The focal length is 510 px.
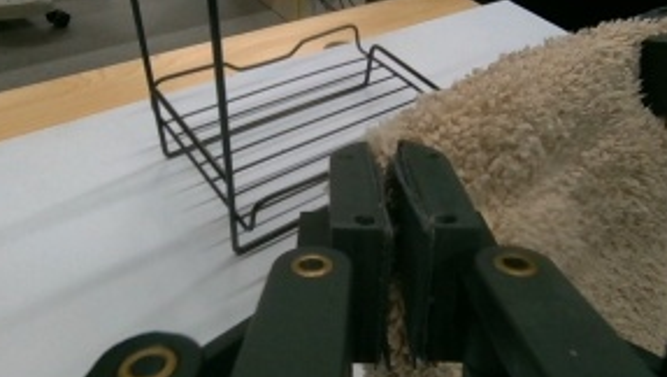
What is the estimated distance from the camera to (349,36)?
0.568 metres

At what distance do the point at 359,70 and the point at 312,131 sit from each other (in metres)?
0.108

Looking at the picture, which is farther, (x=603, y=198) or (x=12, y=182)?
(x=12, y=182)

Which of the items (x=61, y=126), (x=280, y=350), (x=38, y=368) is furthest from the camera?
(x=61, y=126)

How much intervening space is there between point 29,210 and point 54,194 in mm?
19

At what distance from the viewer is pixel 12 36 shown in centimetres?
156.6

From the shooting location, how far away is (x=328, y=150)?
0.401 m

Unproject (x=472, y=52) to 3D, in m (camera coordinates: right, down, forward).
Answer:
(0.151, -0.148, 0.539)

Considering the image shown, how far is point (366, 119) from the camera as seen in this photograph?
43.3cm

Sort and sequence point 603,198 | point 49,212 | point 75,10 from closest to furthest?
point 603,198 → point 49,212 → point 75,10

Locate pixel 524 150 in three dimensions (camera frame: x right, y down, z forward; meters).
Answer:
(0.045, -0.009, 0.119)

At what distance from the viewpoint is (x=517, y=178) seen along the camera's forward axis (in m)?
0.122

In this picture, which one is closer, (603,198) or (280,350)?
(280,350)

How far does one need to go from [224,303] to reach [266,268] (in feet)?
0.111

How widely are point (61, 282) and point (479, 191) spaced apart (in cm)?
26.5

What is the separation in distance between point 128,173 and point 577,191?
0.311 metres

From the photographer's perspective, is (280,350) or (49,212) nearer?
(280,350)

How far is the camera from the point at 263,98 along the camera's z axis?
44.0 cm

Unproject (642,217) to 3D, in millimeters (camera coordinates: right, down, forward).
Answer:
(86, 8, 141)

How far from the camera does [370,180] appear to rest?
0.300 feet

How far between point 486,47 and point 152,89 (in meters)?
0.377

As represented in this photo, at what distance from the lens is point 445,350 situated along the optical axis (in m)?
0.080

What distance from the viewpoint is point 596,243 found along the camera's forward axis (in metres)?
0.135
